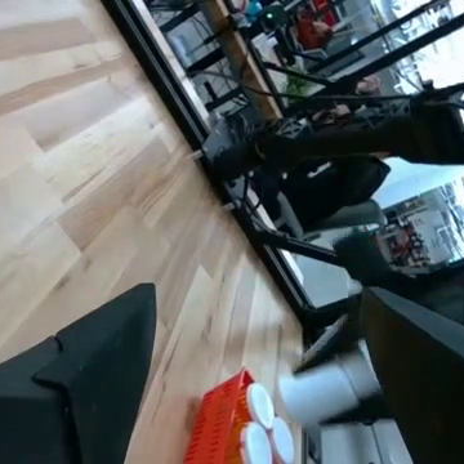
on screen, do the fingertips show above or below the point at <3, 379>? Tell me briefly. In the image, the fingertips are above the point at <3, 379>.
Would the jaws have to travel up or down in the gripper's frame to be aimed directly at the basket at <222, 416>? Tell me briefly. Go down.
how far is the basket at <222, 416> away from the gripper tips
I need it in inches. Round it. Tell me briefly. The basket at <222, 416> sits 13 in from the gripper's fingertips.
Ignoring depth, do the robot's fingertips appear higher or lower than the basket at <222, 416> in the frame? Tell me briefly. The robot's fingertips are higher in the frame.
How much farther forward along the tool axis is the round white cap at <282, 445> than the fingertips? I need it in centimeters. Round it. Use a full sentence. Along where the gripper points, the separation between its tips and the round white cap at <282, 445> is 23 cm.
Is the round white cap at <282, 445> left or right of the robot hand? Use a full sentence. Relative to my fingers, the round white cap at <282, 445> is on my right.
